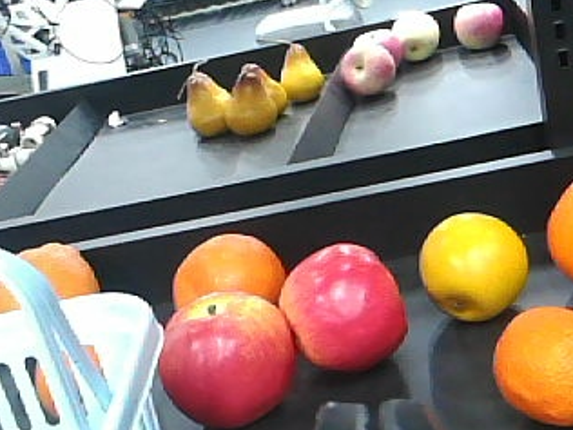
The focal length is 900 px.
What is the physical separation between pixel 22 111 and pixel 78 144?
0.25 metres

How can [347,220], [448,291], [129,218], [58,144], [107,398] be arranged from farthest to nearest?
[58,144]
[129,218]
[347,220]
[448,291]
[107,398]

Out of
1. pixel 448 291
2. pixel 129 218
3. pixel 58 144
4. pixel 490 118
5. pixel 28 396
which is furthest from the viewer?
pixel 58 144

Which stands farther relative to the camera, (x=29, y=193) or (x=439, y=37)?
(x=439, y=37)

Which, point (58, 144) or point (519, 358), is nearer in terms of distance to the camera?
point (519, 358)

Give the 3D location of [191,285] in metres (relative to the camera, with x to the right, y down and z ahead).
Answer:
(-0.074, 0.057, 0.732)

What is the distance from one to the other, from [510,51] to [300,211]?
2.558ft

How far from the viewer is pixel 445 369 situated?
644 mm

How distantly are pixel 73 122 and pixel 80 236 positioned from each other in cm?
64.5

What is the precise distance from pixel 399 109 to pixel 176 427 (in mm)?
764

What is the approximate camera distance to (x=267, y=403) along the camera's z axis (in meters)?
0.62

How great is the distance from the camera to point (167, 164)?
135.7 cm

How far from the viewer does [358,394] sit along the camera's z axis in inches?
25.19

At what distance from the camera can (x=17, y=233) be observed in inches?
39.43

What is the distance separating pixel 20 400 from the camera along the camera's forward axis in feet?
1.77

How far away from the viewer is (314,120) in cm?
124.5

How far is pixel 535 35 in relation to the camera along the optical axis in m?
0.79

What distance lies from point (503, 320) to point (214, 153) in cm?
73.4

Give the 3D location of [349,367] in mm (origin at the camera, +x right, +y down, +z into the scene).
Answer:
(46, 109, 641)

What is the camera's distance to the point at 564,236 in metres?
0.67

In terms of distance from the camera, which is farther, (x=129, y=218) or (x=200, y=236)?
(x=129, y=218)

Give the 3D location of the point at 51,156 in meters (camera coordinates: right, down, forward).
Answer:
(-0.359, -0.089, 1.452)

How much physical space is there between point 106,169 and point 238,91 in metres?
0.23
